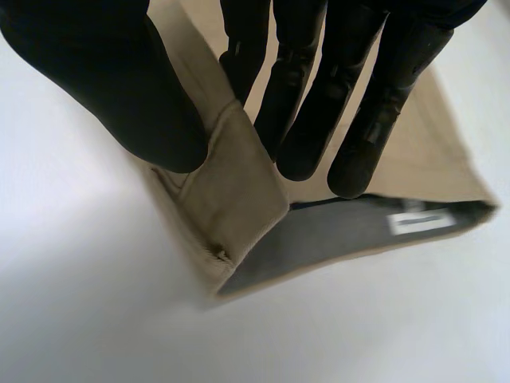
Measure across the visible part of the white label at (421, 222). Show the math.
True span ≈ 1.7 cm
Endpoints: (420, 211), (423, 230)
Span in pixels = √((423 - 420)² + (230 - 211)²) = 19 px
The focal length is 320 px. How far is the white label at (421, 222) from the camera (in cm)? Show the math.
Distance = focal length × true span / span in pixels = 320 × 1.7 / 19 = 28.6 cm
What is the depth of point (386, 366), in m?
0.207
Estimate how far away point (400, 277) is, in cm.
23.9
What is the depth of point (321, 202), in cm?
24.1
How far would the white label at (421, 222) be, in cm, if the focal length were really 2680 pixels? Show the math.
Distance = focal length × true span / span in pixels = 2680 × 1.7 / 19 = 239.8 cm
